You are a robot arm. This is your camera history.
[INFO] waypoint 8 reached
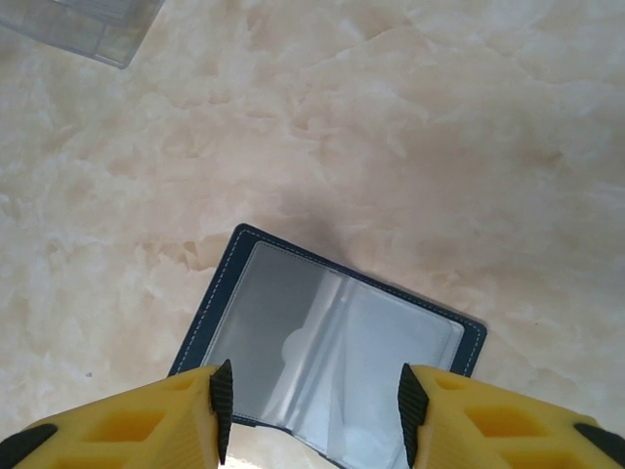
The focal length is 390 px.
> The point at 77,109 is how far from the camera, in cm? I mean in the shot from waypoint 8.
33.5 cm
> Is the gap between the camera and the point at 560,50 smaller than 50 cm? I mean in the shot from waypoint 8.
yes
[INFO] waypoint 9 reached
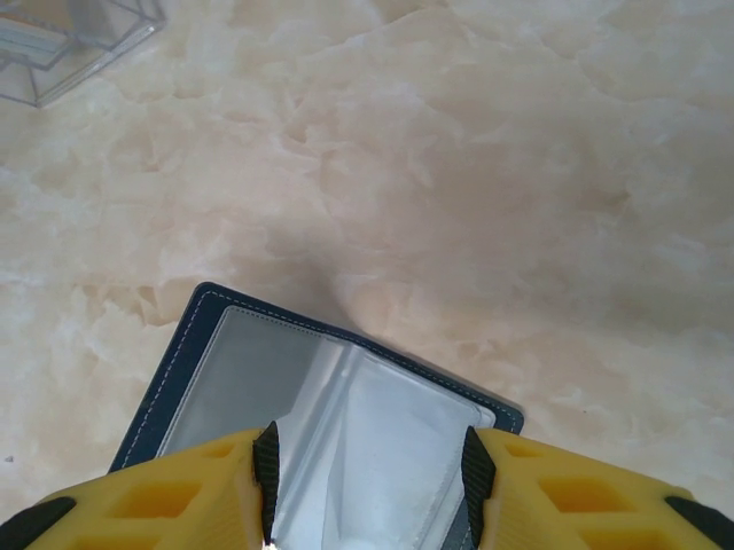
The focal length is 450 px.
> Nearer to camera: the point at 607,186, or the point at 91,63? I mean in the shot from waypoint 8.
the point at 607,186
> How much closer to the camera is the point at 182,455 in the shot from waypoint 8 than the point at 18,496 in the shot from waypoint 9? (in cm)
17.6 cm
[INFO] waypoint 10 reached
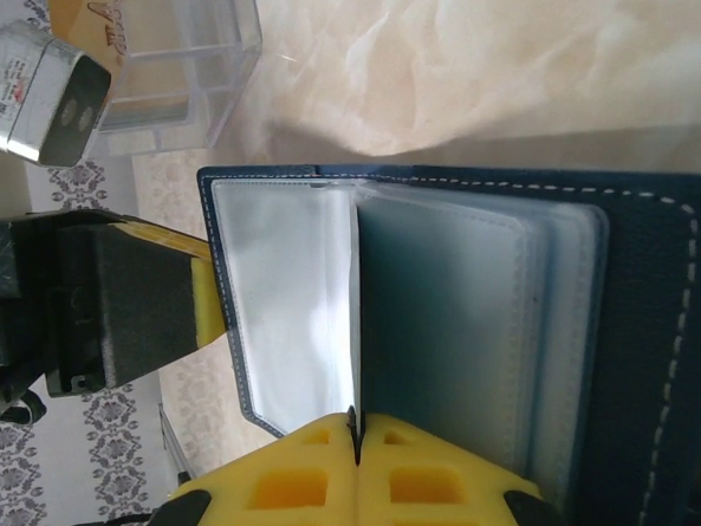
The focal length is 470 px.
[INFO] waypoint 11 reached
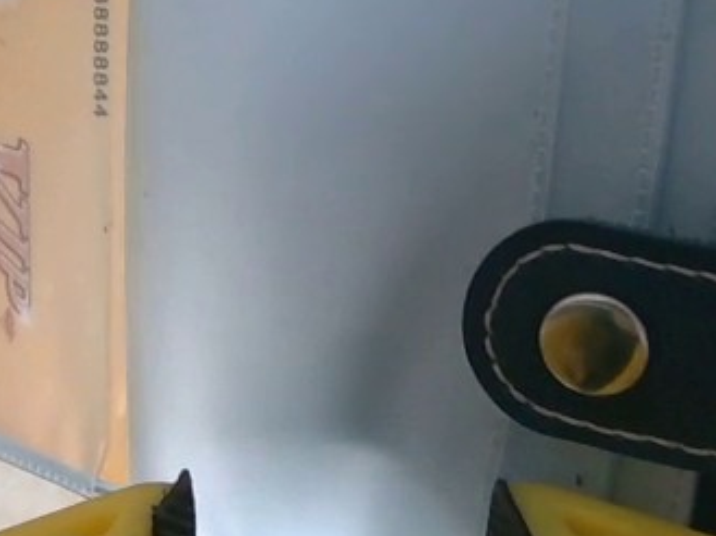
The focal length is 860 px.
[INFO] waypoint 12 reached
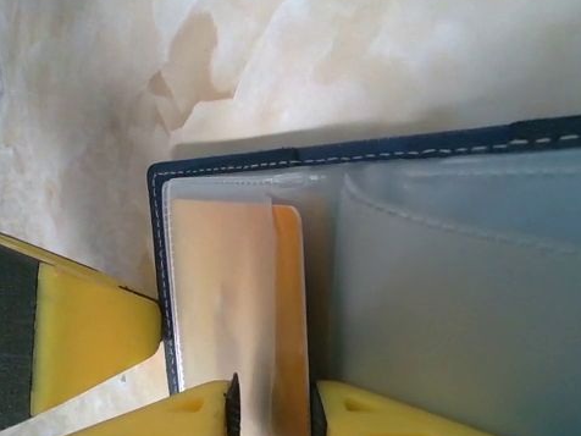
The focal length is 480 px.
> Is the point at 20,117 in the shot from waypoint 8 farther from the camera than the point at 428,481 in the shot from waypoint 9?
yes
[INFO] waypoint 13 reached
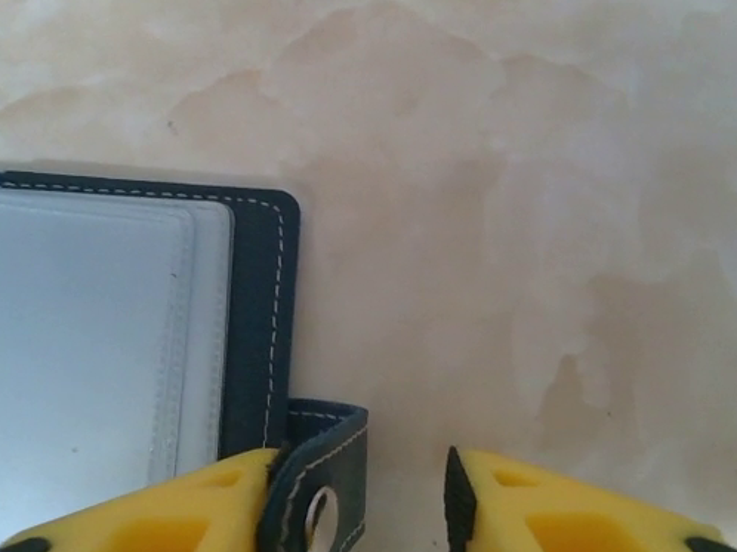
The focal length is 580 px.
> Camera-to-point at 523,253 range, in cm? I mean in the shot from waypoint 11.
8.0 cm
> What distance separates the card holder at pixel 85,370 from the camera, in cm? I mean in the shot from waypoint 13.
10.3 cm
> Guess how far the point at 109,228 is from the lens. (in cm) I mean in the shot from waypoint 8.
29.8 cm
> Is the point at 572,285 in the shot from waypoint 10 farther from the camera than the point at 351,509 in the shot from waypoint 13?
no
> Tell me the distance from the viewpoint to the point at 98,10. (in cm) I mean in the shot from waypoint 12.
17.6 cm
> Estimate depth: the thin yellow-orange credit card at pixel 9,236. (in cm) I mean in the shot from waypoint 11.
13.5 cm
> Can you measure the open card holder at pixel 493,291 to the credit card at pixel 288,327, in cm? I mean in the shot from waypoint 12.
4.1 cm
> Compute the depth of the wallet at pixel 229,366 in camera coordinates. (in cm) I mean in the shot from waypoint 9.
17.6 cm
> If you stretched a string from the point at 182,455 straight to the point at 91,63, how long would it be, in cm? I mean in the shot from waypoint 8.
38.1 cm
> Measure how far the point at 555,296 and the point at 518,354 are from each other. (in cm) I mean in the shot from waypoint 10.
1.2 cm
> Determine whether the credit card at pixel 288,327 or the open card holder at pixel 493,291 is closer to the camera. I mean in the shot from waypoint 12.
the open card holder
